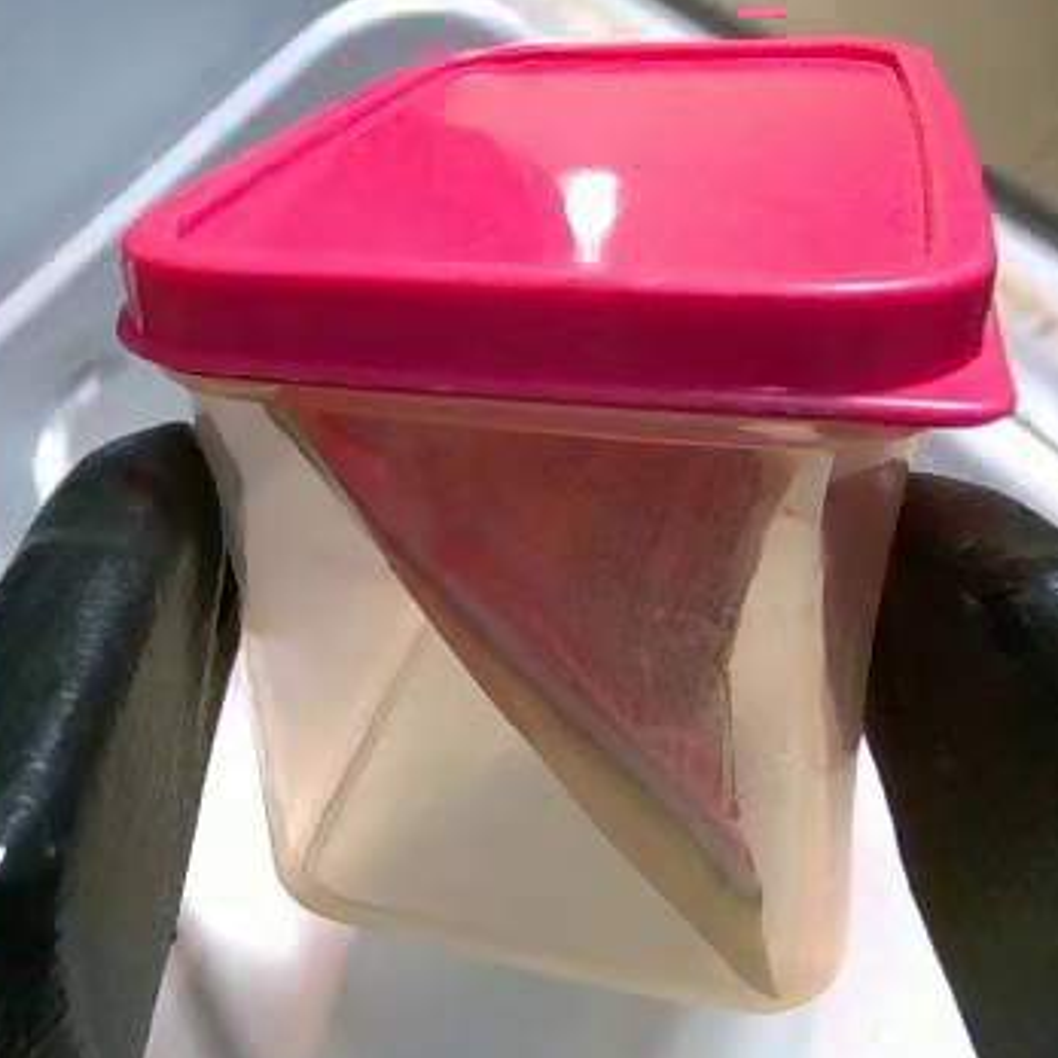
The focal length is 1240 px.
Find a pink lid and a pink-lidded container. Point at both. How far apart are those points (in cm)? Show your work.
Pink lid: pixel (705, 227), depth: about 8.2 cm
Pink-lidded container: pixel (571, 346), depth: about 7.3 cm
Offset in the image plane: about 1.3 cm
Depth offset = 8.2 - 7.3 = 0.9 cm
Total distance = sqrt(offset in the image plane^2 + depth offset^2) = sqrt(1.3^2 + 0.9^2) = 1.6 cm
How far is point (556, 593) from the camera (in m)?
0.089
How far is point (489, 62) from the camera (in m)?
0.148
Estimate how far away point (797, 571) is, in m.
0.082
